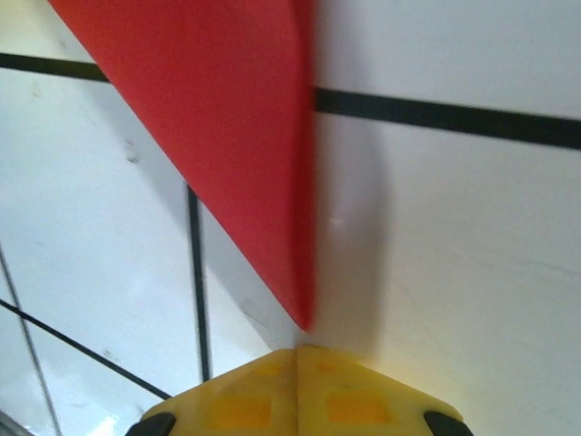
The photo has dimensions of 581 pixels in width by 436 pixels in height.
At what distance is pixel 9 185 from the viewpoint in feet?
0.424

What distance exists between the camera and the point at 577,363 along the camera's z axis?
0.208ft

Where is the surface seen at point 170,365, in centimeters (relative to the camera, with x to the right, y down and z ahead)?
(-3.7, 4.5, 12.2)

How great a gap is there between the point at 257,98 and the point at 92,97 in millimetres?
47

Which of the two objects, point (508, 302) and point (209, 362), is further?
point (209, 362)

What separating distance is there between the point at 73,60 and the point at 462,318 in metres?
0.100

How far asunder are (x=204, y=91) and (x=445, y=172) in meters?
0.046

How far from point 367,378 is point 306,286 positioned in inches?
0.83

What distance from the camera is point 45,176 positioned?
117 millimetres

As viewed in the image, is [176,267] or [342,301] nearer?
[342,301]

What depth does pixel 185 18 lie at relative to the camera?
0.239ft

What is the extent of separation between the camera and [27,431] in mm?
223

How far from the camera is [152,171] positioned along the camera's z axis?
94 mm

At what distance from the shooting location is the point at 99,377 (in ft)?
0.491

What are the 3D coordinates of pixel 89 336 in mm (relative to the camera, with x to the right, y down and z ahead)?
(-72, 42, 142)

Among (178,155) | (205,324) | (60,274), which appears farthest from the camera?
(60,274)

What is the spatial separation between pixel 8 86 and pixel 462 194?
0.119 m

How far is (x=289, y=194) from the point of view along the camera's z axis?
7.6 centimetres

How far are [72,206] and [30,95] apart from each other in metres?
0.031

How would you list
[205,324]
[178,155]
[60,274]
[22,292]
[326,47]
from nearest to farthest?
[326,47] → [178,155] → [205,324] → [60,274] → [22,292]

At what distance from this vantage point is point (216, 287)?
0.322ft

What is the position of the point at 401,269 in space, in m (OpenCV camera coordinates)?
(0.020, 0.009, 0.072)

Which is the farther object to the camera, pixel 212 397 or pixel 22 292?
pixel 22 292
